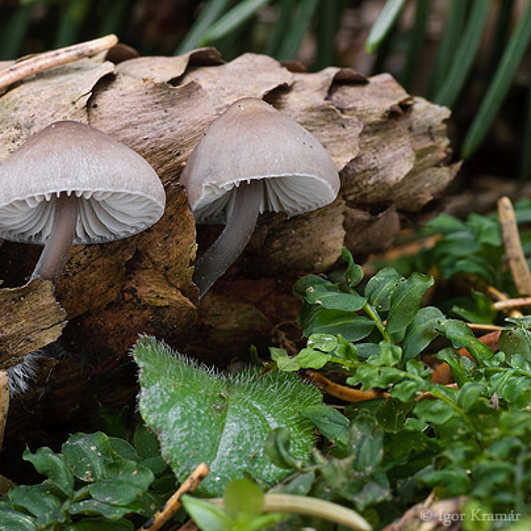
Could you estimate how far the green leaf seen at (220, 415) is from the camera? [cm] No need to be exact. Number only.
11
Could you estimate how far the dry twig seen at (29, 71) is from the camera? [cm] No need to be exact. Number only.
13
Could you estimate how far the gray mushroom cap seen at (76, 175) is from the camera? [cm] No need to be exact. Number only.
11
